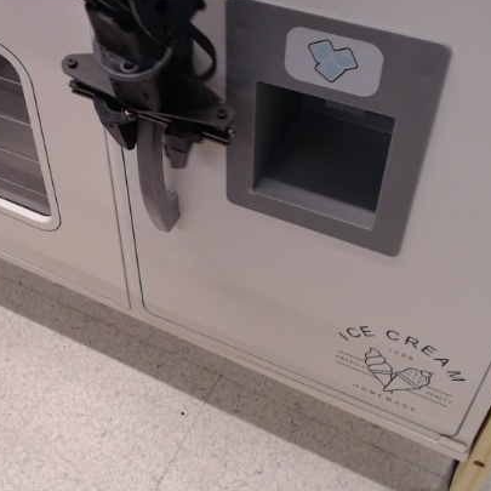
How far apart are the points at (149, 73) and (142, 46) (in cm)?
1.7
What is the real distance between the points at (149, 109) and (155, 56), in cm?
4.6
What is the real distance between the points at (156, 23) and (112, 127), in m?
0.123
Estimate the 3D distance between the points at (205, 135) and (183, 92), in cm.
2.8
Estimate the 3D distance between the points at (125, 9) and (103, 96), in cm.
12.2
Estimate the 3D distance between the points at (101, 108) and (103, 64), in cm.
6.3
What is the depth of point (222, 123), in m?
0.393
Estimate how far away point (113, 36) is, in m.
0.343
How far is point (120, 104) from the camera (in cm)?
42.4
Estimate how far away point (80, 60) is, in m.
0.416
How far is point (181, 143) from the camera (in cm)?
41.5
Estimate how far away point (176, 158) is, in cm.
44.0
